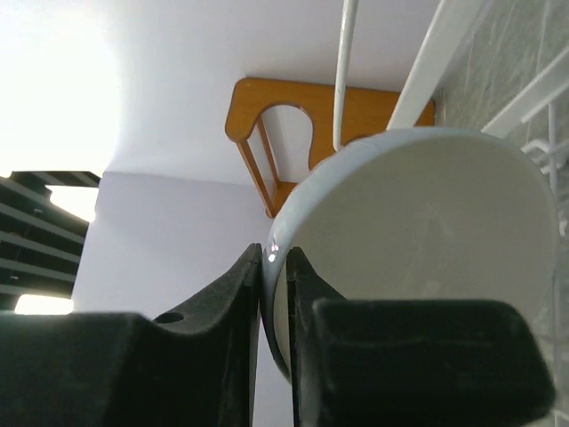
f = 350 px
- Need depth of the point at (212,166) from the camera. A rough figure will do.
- around 38 inches
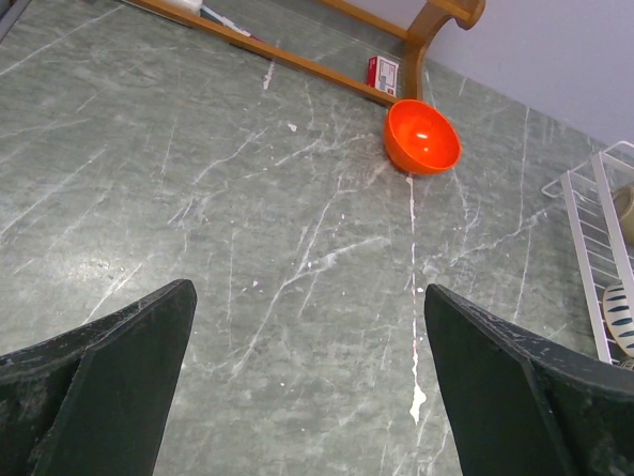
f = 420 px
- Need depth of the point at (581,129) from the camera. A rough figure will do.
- around 33 inches
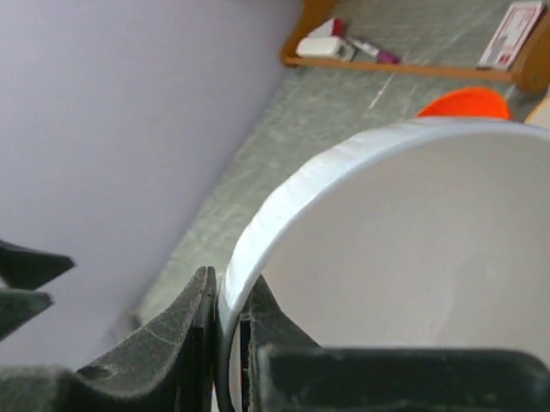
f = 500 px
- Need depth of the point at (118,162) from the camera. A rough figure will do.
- around 33 inches
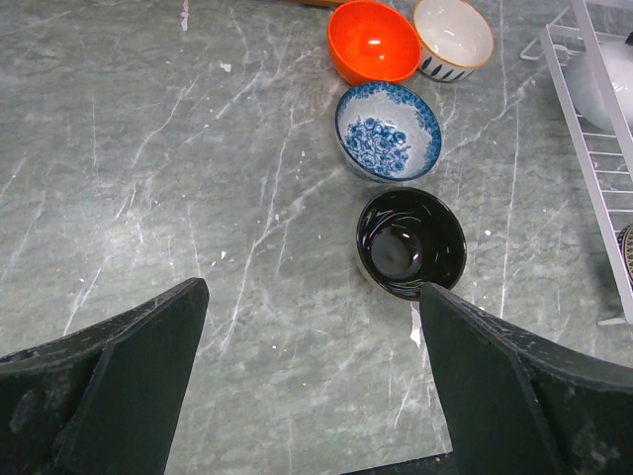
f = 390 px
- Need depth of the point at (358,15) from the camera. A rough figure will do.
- around 18 inches
